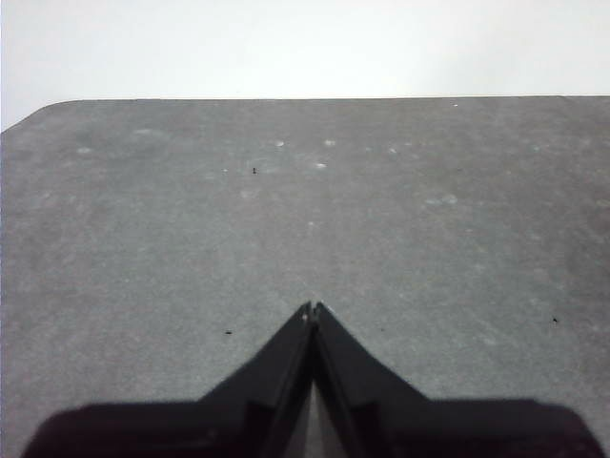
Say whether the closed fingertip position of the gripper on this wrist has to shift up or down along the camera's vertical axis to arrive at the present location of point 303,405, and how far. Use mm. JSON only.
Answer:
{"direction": "down", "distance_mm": 20}

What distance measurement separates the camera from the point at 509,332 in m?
0.29

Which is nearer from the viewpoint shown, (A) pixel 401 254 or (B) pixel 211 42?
(A) pixel 401 254

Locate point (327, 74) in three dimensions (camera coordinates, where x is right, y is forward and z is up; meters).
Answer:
(0.025, 0.714, 0.255)

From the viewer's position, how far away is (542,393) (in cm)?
24.8

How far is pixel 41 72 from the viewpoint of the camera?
682 mm

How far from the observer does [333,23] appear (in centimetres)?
66.9

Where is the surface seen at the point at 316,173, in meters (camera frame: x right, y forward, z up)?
(0.005, 0.493, 0.065)

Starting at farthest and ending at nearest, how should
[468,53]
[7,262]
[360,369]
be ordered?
1. [468,53]
2. [7,262]
3. [360,369]

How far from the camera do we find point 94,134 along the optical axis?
23.04 inches

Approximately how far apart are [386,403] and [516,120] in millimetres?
678

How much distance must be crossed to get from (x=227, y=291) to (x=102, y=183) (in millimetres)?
236

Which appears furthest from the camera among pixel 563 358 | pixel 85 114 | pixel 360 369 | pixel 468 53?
pixel 468 53

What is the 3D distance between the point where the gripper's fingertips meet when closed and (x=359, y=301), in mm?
183

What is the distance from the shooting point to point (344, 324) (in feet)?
0.96

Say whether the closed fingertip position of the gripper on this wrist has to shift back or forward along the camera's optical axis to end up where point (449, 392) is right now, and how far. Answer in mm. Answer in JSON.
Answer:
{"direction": "forward", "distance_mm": 116}

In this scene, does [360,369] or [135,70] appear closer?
[360,369]

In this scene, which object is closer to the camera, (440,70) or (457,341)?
(457,341)

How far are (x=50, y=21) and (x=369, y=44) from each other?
1.578ft

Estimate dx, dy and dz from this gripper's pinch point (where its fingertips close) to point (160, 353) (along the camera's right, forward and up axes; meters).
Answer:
(-0.094, 0.138, -0.050)

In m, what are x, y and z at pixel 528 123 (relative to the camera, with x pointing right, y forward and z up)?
(0.315, 0.634, 0.155)

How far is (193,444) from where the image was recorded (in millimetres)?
52

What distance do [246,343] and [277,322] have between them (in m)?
0.03

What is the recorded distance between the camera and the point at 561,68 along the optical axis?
729 millimetres

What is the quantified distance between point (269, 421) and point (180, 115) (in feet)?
2.12

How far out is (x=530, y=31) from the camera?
691 mm

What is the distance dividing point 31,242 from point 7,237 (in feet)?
0.09
